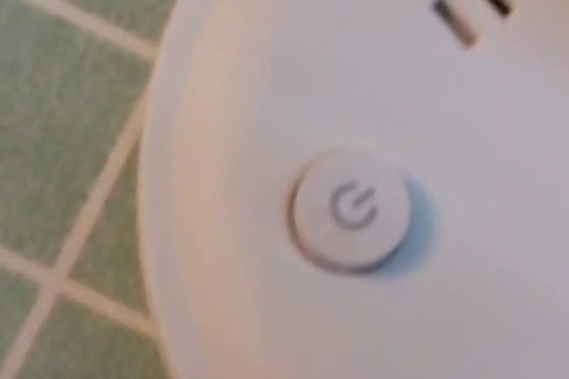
Would you mind estimating how wide the power button is? Tell me briefly.

Probably around 0.015 meters.

